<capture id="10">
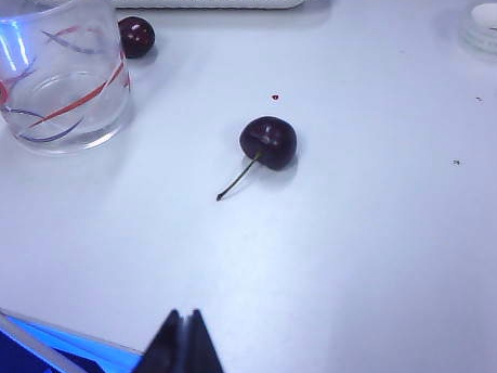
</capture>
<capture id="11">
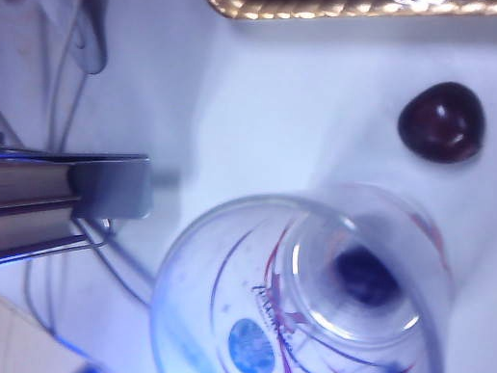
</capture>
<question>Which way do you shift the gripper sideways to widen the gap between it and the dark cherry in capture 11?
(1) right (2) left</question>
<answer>(2)</answer>
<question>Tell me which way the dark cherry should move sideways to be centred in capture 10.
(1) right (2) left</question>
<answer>(1)</answer>
